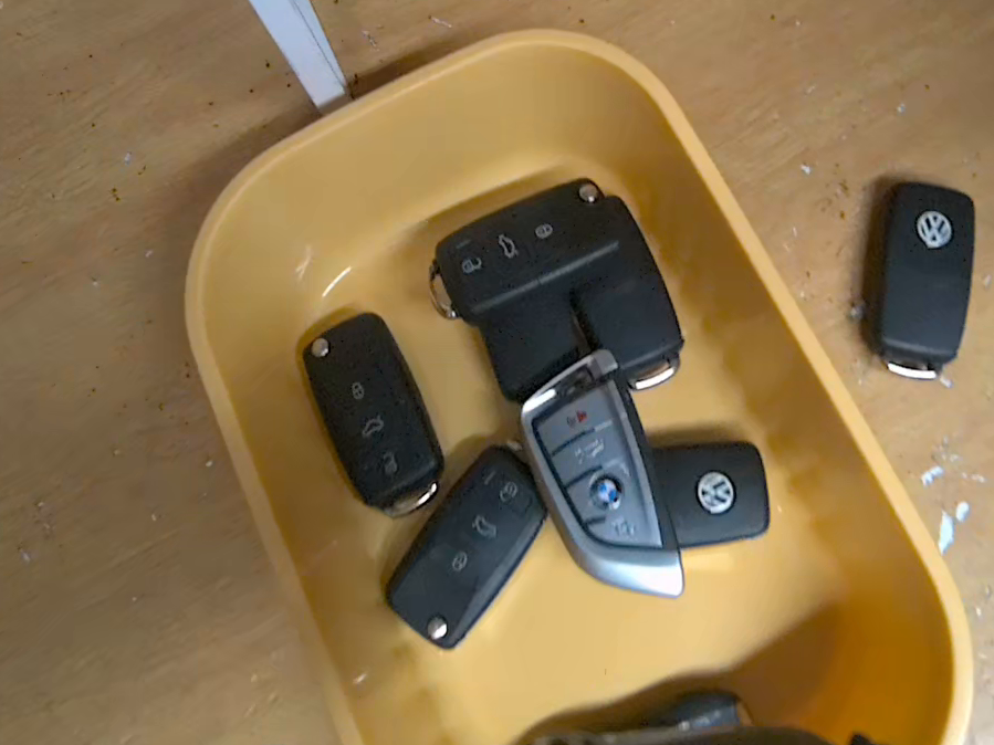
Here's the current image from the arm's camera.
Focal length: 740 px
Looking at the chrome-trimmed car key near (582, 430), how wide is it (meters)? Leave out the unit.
0.035

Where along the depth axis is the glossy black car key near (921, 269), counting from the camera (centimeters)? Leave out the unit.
27.2

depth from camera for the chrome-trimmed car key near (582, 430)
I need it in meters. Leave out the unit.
0.249

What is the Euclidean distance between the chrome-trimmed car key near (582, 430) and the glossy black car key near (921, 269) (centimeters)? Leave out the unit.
13.7

